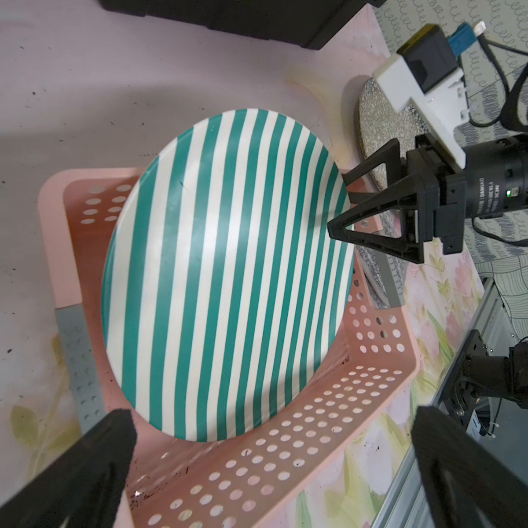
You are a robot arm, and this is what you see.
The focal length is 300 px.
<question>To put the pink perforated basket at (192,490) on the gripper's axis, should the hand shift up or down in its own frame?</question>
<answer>Move down.</answer>
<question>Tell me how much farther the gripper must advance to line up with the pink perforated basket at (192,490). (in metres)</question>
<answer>Something like 0.054 metres.</answer>
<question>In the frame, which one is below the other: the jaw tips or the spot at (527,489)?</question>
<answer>In the frame, the spot at (527,489) is below the jaw tips.</answer>
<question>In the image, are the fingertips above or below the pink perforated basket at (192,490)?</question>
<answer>The fingertips appear above the pink perforated basket at (192,490) in the image.</answer>
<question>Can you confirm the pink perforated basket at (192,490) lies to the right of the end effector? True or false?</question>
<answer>False</answer>
